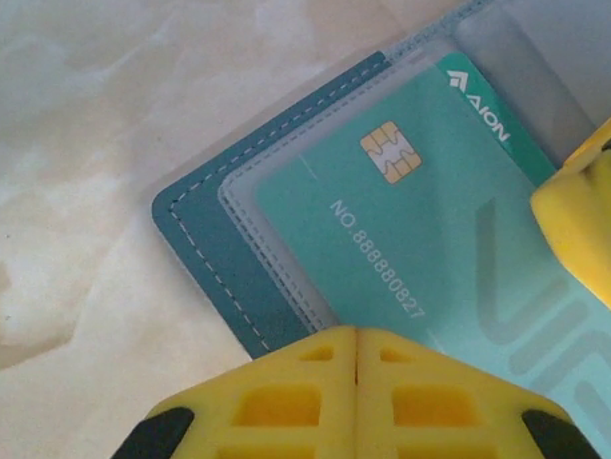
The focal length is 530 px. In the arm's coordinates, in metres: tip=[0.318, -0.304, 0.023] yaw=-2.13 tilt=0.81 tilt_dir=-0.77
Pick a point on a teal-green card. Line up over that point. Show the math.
Teal-green card: pixel (428, 240)
Going straight down, the gripper lands at: (347, 355)
Error right in the picture ≈ 0.015 m
Error up in the picture ≈ 0.021 m
Picture right, in the arm's axes = (cos(yaw), sin(yaw)) = (cos(-2.13), sin(-2.13)) = (-0.531, -0.848)
Picture up, in the arm's axes = (-sin(yaw), cos(yaw)) = (0.848, -0.531)
Move = error right × picture right + error up × picture up = 0.015 × (-0.531, -0.848) + 0.021 × (0.848, -0.531) = (0.010, -0.024) m
Goal = tip + move = (0.318, -0.304) + (0.010, -0.024) = (0.328, -0.328) m
Length of the move = √(0.010² + (-0.024)²) = 0.026 m
Lined up to begin with (within 0.02 m)? 0.026 ≥ 0.02, so no
